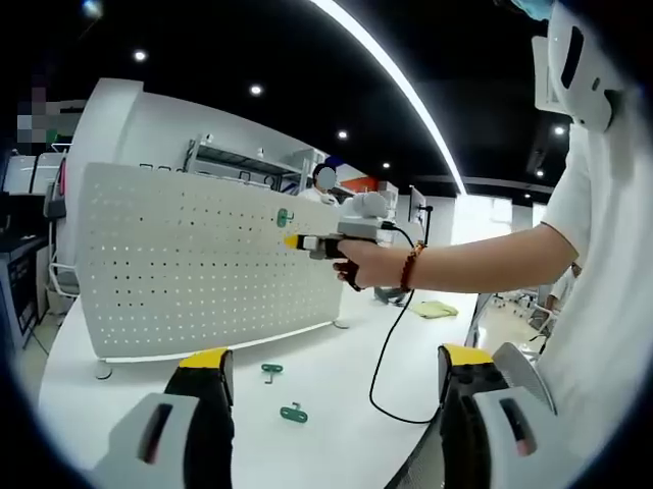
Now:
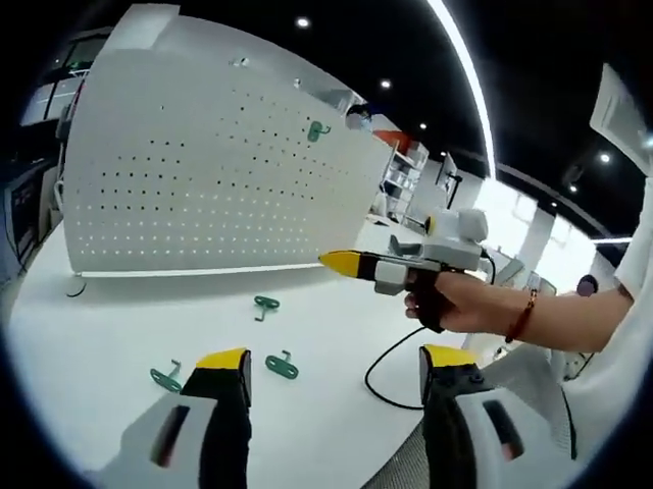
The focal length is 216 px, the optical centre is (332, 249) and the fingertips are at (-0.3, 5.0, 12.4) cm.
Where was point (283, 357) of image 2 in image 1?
[294, 407]
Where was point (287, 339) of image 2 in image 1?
[296, 393]
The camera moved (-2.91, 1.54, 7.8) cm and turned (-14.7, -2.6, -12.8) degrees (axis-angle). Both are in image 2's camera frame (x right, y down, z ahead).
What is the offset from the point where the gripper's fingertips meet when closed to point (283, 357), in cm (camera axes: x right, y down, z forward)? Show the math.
Match in image 1: (294, 407)
Lens distortion: too large to triangulate
Estimated depth ≈ 26.9 cm
Right of the camera ≈ -6.7 cm
Down from the camera ≈ 15.0 cm
From the fingertips = (right, down, depth) - fingertips = (-6.7, 15.0, 26.9) - (-0.3, 5.0, 12.4) = (-6.4, 10.0, 14.5) cm
Would closing now pinch that exact spot? no
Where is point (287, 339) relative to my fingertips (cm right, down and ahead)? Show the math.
Match in image 1: (296, 393)
Lens distortion: too large to triangulate
Estimated depth ≈ 30.4 cm
Right of the camera ≈ -6.8 cm
Down from the camera ≈ 13.8 cm
From the fingertips = (right, down, depth) - fingertips = (-6.8, 13.8, 30.4) - (-0.3, 5.0, 12.4) = (-6.5, 8.8, 18.0) cm
Would closing now pinch that exact spot? no
